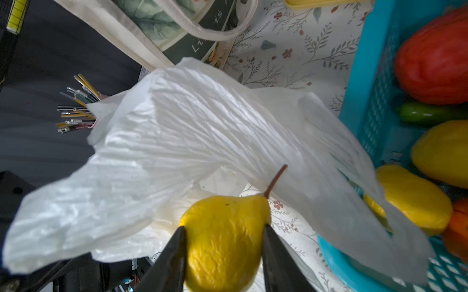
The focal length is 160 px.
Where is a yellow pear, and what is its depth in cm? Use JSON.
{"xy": [222, 252], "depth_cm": 7.6}
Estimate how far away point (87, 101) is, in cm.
38.2
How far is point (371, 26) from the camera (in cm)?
13.5
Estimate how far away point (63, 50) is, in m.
0.454
